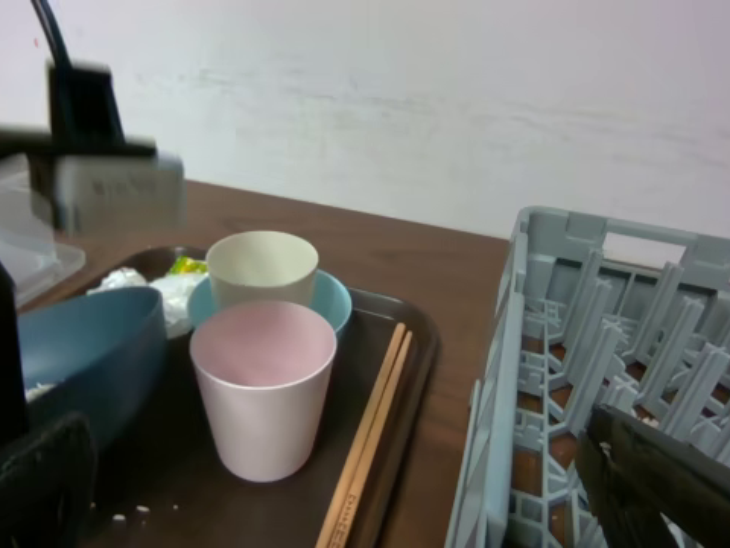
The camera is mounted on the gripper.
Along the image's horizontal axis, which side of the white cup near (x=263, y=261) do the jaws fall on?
right
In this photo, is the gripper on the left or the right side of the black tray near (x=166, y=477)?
right
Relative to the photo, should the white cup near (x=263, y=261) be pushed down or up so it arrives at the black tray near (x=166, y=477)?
down
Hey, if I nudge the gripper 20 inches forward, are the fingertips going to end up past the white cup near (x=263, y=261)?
yes
